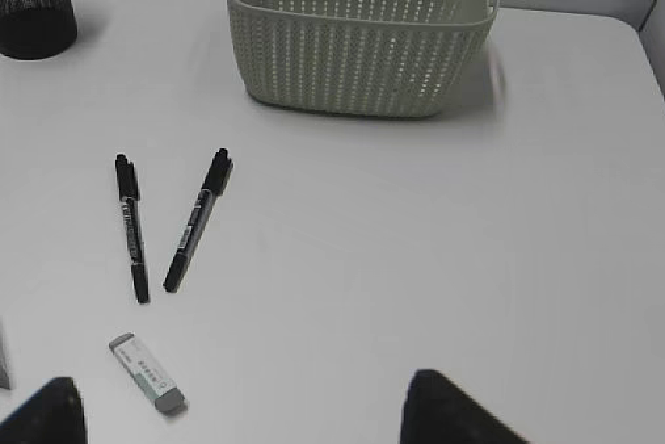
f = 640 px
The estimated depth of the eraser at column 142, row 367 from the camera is 36.8 centimeters.
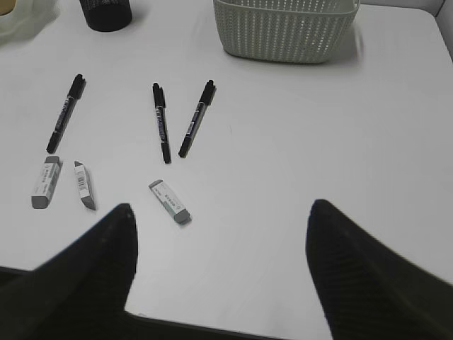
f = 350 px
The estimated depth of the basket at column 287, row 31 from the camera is 47.1 centimeters.
